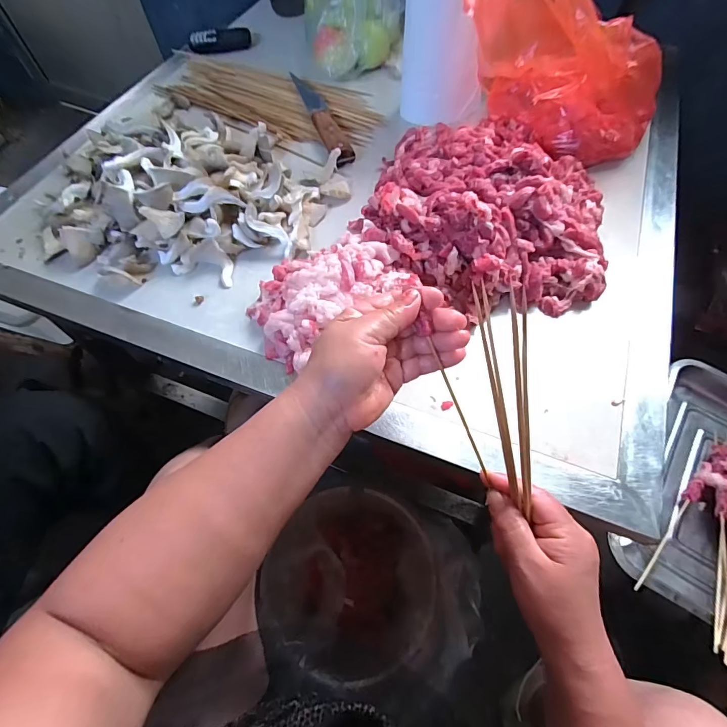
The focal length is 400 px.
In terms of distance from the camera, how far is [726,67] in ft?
2.237

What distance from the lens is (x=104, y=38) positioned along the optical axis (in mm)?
1398

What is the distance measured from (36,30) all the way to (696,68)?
1.945 meters

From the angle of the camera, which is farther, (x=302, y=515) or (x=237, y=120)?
(x=237, y=120)

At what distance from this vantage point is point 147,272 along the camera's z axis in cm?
47.6

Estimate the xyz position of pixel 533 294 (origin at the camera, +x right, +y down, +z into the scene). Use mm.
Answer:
(183, -74, 429)

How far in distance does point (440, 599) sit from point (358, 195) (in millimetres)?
544

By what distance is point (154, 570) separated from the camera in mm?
234

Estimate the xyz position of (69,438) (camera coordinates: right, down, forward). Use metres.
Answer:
(-0.316, 0.080, 0.427)

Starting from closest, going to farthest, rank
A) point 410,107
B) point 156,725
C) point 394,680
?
point 156,725 → point 394,680 → point 410,107

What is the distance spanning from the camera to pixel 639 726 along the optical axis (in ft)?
0.867

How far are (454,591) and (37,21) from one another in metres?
2.076

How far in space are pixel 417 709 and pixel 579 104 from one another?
31.24 inches

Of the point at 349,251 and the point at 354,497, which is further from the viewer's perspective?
the point at 354,497

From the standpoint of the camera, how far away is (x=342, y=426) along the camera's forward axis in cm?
29.0

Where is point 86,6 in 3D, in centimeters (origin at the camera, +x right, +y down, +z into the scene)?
(-92.1, -118.5, 132.2)

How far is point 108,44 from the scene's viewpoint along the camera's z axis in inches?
55.39

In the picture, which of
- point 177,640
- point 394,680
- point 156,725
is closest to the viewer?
point 177,640

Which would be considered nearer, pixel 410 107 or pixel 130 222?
pixel 130 222

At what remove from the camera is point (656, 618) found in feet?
1.696

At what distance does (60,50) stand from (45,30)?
0.199 feet

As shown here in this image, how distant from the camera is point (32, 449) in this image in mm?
400

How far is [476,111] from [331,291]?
1.305ft
